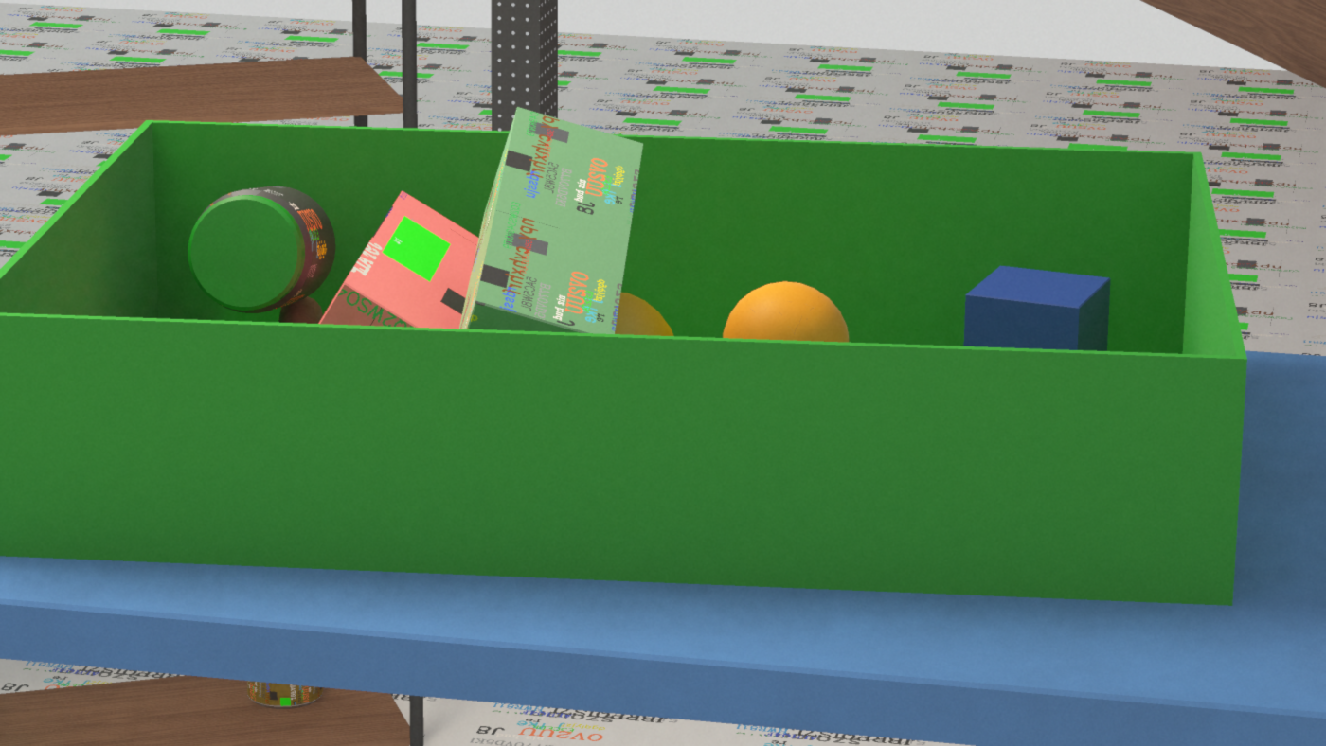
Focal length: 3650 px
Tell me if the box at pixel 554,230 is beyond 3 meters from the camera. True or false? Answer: false
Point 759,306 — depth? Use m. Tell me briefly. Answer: 1.94 meters or so.
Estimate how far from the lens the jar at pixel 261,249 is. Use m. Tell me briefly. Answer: About 1.96 meters.
